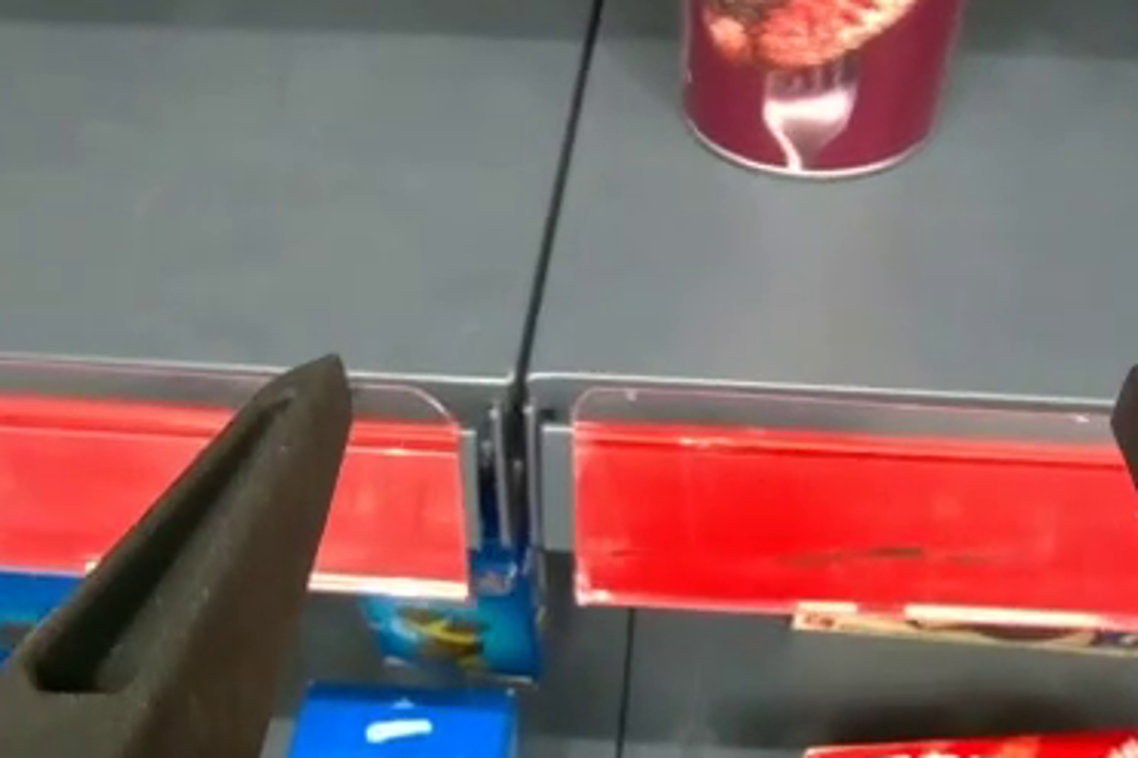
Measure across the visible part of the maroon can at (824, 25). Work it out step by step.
Real size ~ 6.6 cm
Opposite edges: (686, 25), (955, 25)
Apparent size = 955 - 686 = 269 px
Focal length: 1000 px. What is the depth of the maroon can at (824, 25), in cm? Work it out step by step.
Distance = focal length * real size / apparent size = 1000 * 6.6 / 269 = 24.5 cm
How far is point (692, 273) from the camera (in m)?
0.240
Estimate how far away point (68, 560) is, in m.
0.228
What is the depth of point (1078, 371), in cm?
22.0
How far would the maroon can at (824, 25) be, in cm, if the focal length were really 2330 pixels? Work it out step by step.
Distance = focal length * real size / apparent size = 2330 * 6.6 / 269 = 57.2 cm
